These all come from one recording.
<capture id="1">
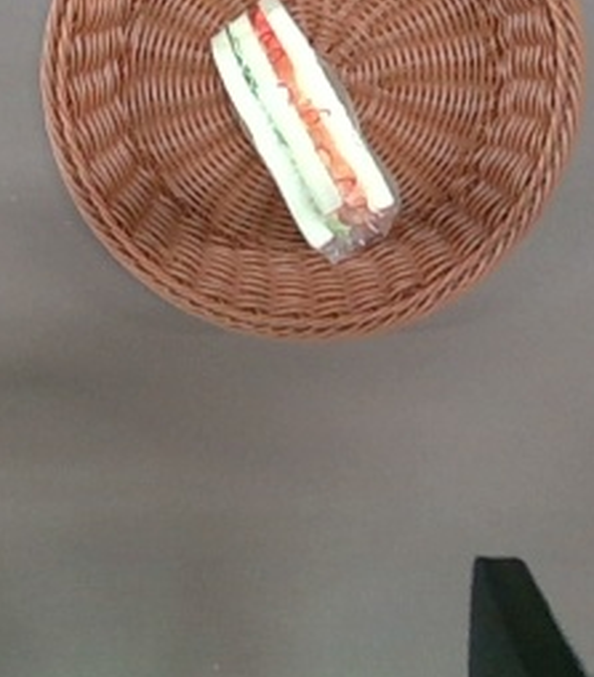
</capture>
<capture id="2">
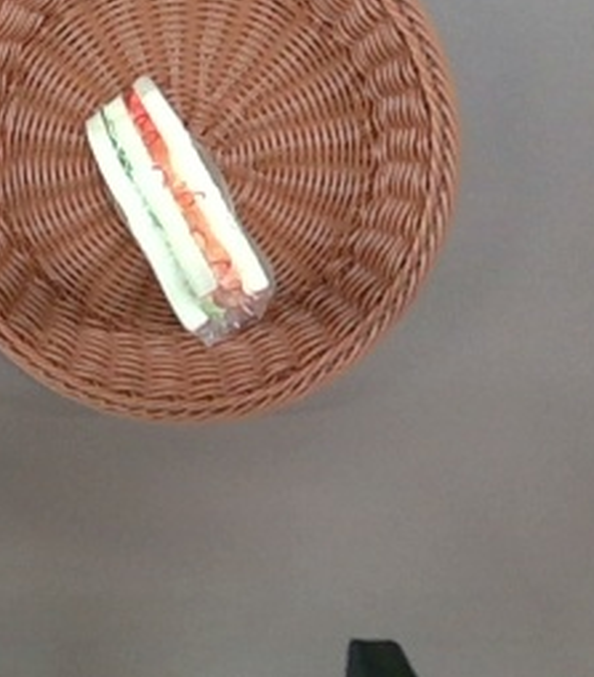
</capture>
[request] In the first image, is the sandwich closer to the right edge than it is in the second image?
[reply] yes
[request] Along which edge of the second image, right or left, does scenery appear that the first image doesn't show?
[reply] right
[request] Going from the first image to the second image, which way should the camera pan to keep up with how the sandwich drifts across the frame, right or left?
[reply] left
